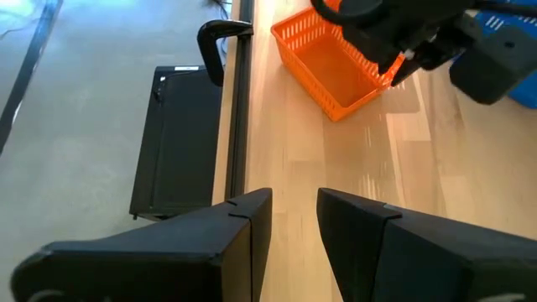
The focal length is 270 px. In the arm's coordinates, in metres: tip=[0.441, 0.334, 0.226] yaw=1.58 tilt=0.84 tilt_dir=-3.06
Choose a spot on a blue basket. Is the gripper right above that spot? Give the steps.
Blue basket: at (492, 20)
Spot straight below the gripper: (299, 265)
Offset right in the picture: about 0.285 m
Offset up in the picture: about 0.304 m
Picture right, in the arm's axes = (cos(yaw), sin(yaw)) = (cos(1.58), sin(1.58)) = (-0.009, 1.000)
Picture up, in the arm's axes = (-sin(yaw), cos(yaw)) = (-1.000, -0.009)
Move = offset right * picture right + offset up * picture up = 0.285 * (-0.009, 1.000) + 0.304 * (-1.000, -0.009) = (-0.307, 0.282) m
Target = tip + move = (0.441, 0.334) + (-0.307, 0.282) = (0.134, 0.616) m
Length of the move = sqrt((-0.307)^2 + 0.282^2) = 0.417 m
Lined up (within 0.02 m)? 0.417 >= 0.02, so no
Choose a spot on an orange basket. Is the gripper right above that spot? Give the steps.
Orange basket: at (341, 80)
Spot straight below the gripper: (299, 265)
Offset right in the picture: about 0.075 m
Offset up in the picture: about 0.247 m
Picture right, in the arm's axes = (cos(yaw), sin(yaw)) = (cos(1.58), sin(1.58)) = (-0.009, 1.000)
Picture up, in the arm's axes = (-sin(yaw), cos(yaw)) = (-1.000, -0.009)
Move = offset right * picture right + offset up * picture up = 0.075 * (-0.009, 1.000) + 0.247 * (-1.000, -0.009) = (-0.248, 0.073) m
Target = tip + move = (0.441, 0.334) + (-0.248, 0.073) = (0.193, 0.407) m
Length of the move = sqrt((-0.248)^2 + 0.073^2) = 0.259 m
Lined up (within 0.02 m)? 0.259 >= 0.02, so no
